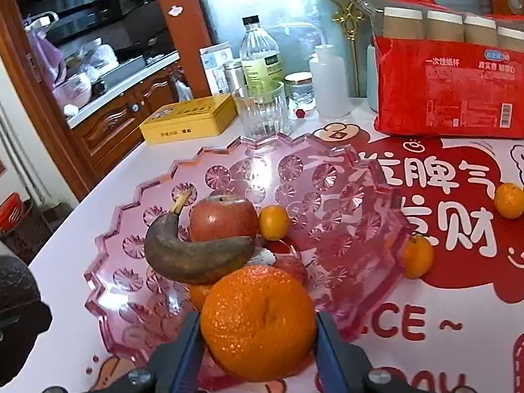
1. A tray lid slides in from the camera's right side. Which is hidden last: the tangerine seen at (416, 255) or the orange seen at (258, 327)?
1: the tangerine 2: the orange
2: the orange
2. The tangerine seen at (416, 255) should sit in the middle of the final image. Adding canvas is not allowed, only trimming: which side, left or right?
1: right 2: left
2: left
